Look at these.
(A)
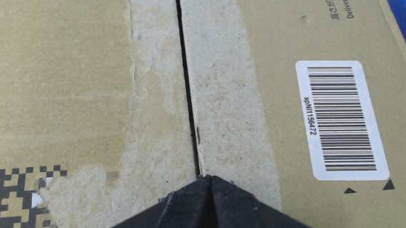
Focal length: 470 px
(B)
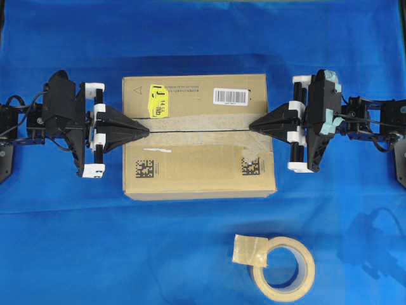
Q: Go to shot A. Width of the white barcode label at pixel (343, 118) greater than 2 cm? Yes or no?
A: yes
